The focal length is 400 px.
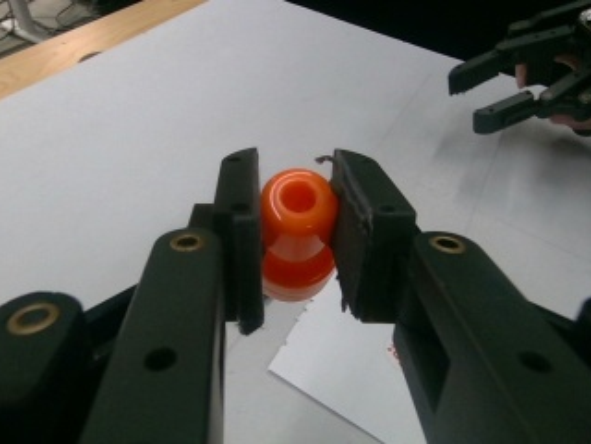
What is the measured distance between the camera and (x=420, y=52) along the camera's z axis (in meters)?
0.496

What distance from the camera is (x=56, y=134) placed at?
313 millimetres

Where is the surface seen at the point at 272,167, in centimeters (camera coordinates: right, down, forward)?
(-1.9, -4.4, 32.2)

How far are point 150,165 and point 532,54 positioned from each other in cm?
31.3

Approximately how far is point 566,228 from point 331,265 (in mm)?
293

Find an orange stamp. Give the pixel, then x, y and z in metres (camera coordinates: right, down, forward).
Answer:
(298, 232), at (0.000, 0.003, 0.101)

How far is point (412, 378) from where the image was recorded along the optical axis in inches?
3.10

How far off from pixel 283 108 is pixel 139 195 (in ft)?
0.551

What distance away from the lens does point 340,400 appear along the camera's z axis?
208 millimetres

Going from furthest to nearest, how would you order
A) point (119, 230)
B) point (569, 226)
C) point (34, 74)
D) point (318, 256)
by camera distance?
point (34, 74) → point (569, 226) → point (119, 230) → point (318, 256)

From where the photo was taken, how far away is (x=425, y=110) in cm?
41.2

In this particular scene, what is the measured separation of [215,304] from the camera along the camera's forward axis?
61 mm

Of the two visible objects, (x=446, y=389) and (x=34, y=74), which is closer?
(x=446, y=389)

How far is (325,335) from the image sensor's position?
0.231 m

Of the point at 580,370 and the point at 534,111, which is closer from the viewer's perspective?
the point at 580,370

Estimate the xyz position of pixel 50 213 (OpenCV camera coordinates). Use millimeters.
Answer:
(-166, -6, 258)

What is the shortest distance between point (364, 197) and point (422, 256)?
2.0 centimetres

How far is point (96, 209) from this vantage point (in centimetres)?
26.6
